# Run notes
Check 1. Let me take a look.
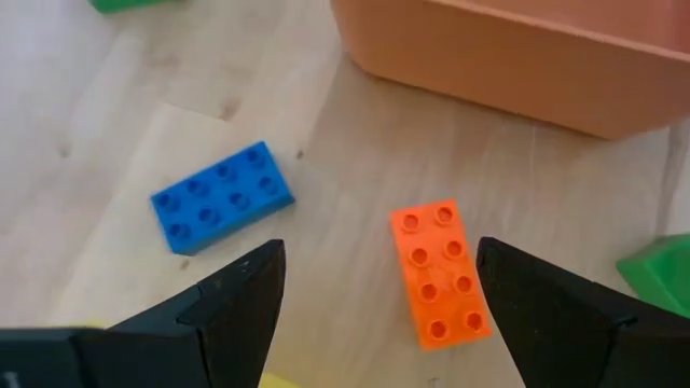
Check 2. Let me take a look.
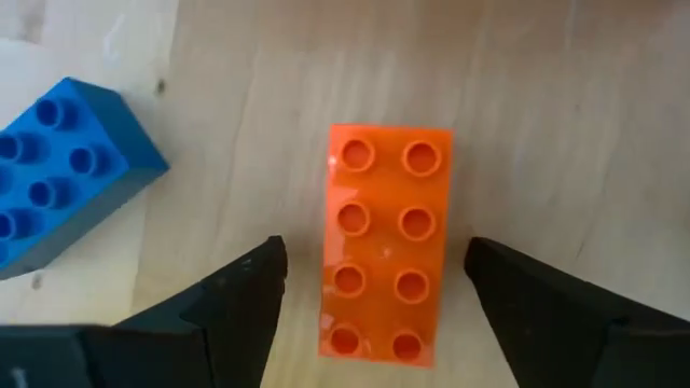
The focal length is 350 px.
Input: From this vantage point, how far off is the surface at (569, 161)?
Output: About 0.089 meters.
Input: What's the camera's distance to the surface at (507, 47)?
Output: About 0.088 meters.
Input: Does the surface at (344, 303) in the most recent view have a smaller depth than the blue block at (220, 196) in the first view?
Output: Yep.
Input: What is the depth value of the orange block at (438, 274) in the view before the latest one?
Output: About 0.157 meters.
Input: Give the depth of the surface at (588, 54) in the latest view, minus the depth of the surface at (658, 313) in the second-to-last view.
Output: 0.026 meters.
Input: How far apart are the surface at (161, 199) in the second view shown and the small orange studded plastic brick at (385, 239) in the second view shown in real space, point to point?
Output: About 0.069 meters.
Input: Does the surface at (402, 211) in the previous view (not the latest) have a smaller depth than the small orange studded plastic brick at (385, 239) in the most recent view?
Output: Nope.
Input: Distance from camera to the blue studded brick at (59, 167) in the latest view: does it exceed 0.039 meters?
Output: Yep.
